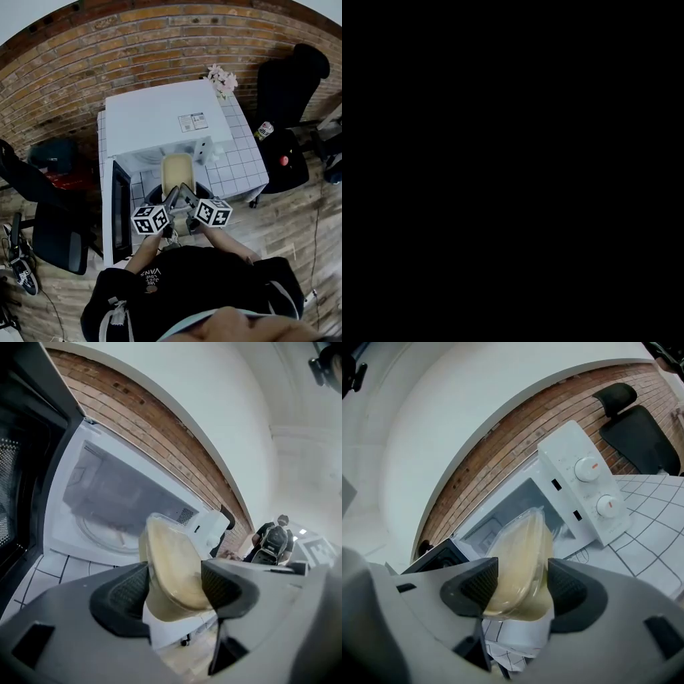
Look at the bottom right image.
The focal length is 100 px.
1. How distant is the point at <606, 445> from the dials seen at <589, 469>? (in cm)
66.2 centimeters
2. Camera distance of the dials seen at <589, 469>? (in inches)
4.7 inches
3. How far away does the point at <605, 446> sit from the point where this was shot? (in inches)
16.3 inches
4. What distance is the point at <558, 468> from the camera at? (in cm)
14.4 centimeters
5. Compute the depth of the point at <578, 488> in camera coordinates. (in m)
0.144 meters
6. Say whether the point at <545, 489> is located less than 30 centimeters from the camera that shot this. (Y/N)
Y
